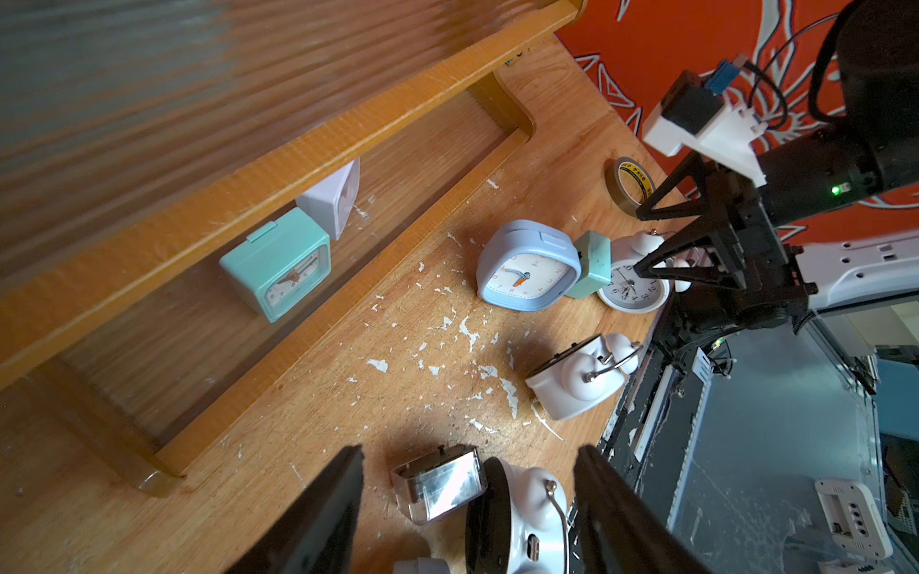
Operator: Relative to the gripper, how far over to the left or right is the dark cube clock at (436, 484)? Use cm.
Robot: left 1.9 centimetres
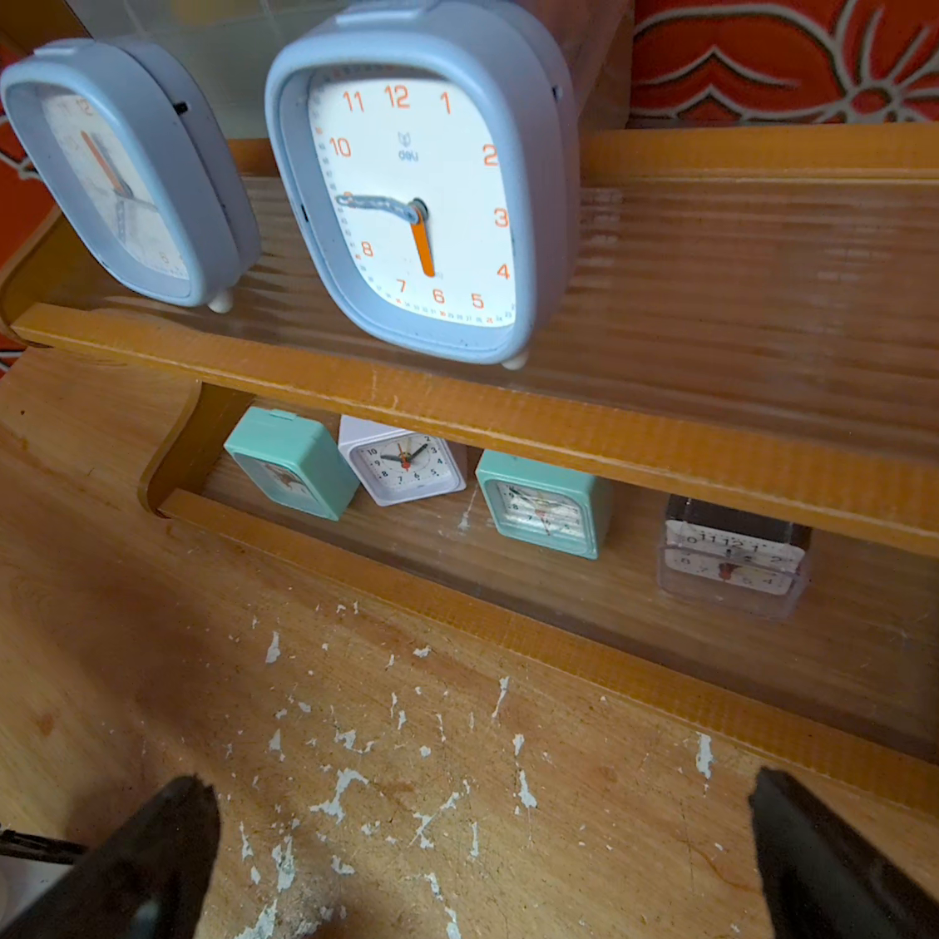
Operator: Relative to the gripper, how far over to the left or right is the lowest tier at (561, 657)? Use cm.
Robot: right 4.0 centimetres
